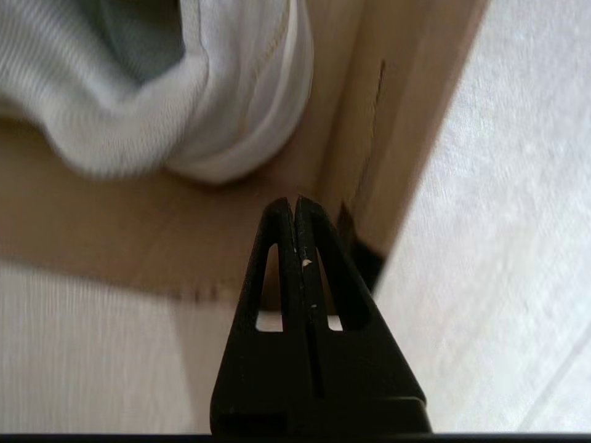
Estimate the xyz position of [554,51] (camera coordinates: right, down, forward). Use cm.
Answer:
(13.2, -8.7, 21.4)

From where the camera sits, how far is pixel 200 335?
0.276 m

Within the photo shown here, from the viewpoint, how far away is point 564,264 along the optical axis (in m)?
0.266

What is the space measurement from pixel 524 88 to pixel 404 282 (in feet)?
0.427

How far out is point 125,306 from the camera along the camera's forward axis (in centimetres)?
26.5

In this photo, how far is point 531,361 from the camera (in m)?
0.297

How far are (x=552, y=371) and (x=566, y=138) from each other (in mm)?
172

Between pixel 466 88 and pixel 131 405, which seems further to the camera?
pixel 131 405

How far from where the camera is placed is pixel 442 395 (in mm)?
307

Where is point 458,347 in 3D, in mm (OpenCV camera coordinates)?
(115, 90, 290)

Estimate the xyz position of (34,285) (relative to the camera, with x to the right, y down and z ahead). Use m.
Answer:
(-0.180, 0.044, 0.257)

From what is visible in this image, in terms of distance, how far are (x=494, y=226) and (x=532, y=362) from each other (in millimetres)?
118

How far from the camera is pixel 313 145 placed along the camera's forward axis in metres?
0.207

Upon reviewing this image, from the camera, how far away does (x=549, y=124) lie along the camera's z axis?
0.230 m

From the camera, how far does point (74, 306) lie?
0.264 m

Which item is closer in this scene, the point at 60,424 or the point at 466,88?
the point at 466,88

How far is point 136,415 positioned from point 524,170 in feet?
1.074

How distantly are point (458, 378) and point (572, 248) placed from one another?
119mm

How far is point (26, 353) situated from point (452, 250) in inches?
12.33

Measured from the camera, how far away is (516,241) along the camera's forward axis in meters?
0.258
